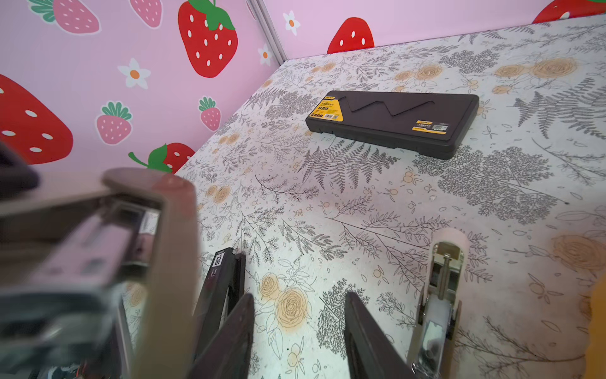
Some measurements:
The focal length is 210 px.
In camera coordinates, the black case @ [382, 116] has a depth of 32 cm.
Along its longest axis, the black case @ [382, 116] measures 25 cm.
